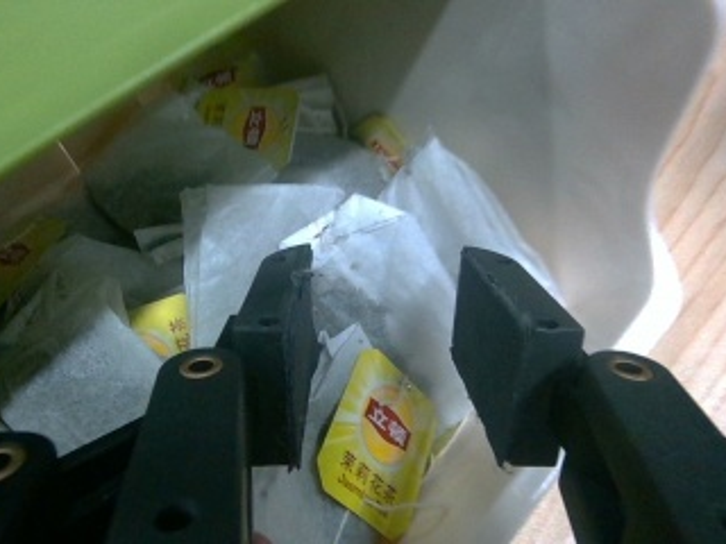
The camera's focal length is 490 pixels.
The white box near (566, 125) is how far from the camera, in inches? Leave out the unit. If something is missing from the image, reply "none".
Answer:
4.3
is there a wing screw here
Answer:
no
